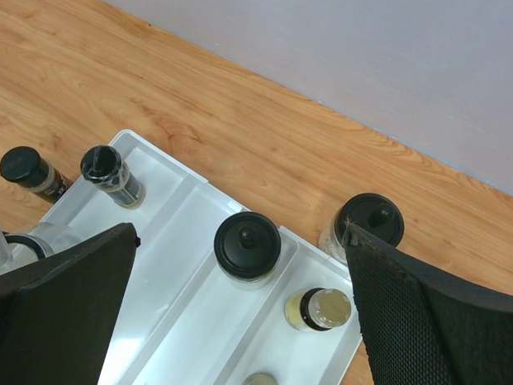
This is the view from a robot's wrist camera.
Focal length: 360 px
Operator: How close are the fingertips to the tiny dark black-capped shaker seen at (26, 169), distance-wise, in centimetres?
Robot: Approx. 31.0 centimetres
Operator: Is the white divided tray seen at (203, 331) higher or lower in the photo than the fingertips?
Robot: Lower
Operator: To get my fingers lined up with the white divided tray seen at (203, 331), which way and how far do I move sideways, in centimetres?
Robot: Left 4.7 centimetres
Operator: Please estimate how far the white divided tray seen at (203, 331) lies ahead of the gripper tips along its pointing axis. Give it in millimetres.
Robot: Approx. 51 millimetres
